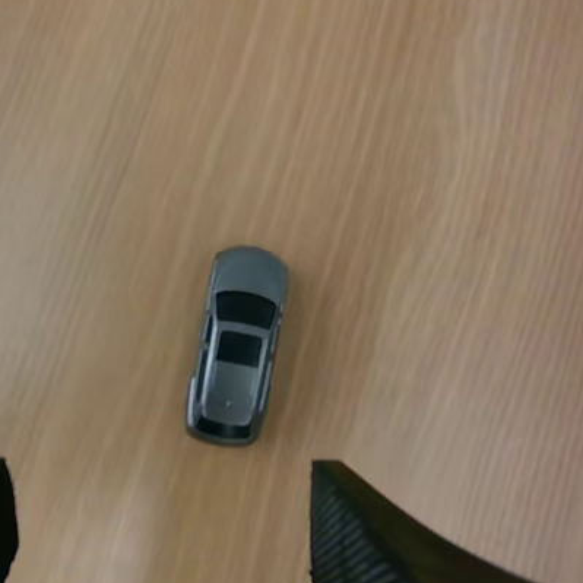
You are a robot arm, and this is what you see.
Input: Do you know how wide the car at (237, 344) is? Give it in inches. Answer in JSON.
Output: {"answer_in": 0.9}
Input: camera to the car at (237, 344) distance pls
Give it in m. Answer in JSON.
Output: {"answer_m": 0.181}
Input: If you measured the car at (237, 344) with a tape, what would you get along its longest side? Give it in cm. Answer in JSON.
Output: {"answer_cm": 6.6}
